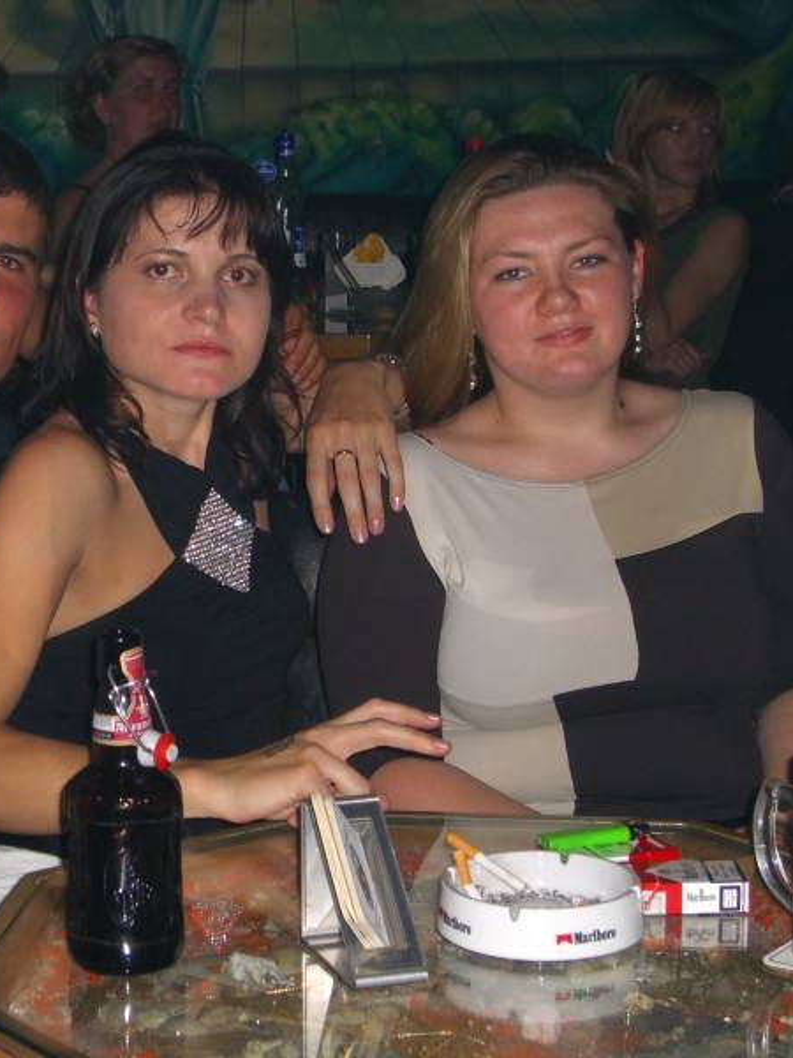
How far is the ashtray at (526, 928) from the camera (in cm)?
188.2
